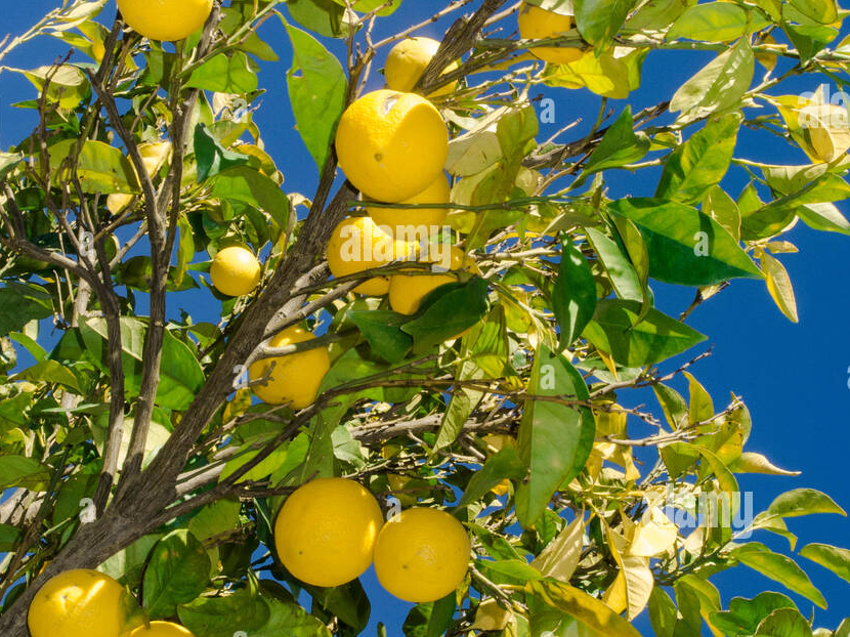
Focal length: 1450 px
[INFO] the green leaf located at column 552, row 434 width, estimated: 4.7 cm
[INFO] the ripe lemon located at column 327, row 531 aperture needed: 7.5 cm
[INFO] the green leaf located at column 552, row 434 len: 10.8 cm
